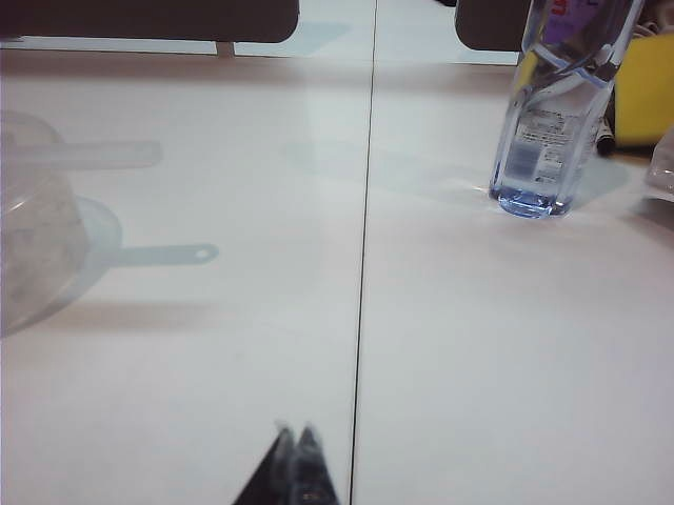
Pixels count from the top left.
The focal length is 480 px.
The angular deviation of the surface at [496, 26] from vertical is 12°.
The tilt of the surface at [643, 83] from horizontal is 54°.
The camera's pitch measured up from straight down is 51°.
